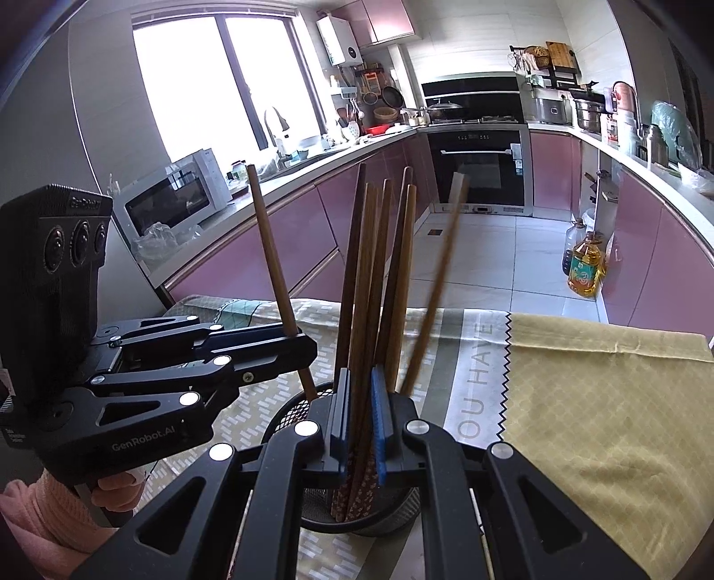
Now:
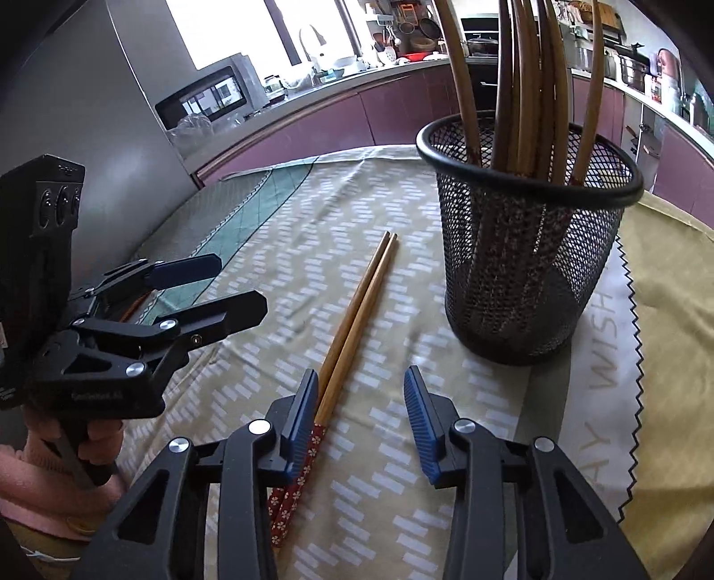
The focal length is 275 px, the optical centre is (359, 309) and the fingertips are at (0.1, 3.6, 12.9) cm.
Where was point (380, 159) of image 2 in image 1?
[303, 323]
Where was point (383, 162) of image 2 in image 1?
[304, 325]
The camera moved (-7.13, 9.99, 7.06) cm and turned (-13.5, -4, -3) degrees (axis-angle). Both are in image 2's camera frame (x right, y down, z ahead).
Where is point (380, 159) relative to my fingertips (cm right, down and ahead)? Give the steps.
Same point in image 1: (303, 323)
Lens distortion: too large to triangulate
Depth ≈ 27.7 cm
Right of the camera ≈ 2.4 cm
Down from the camera ≈ -16.9 cm
From the fingertips = (right, down, depth) − fingertips = (2.4, -16.9, 27.7) − (0.1, 3.6, 12.9) = (2.3, -20.5, 14.8) cm
If I closed now, would that point be between the fingertips? no
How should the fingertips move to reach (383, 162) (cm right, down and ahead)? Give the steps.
Same point in image 1: (304, 325)
Lens distortion: too large to triangulate
Depth ≈ 27.4 cm
Right of the camera ≈ 2.6 cm
Down from the camera ≈ -16.3 cm
From the fingertips = (right, down, depth) − fingertips = (2.6, -16.3, 27.4) − (0.1, 3.6, 12.9) = (2.5, -19.9, 14.5) cm
If I closed now, would that point be between the fingertips? no
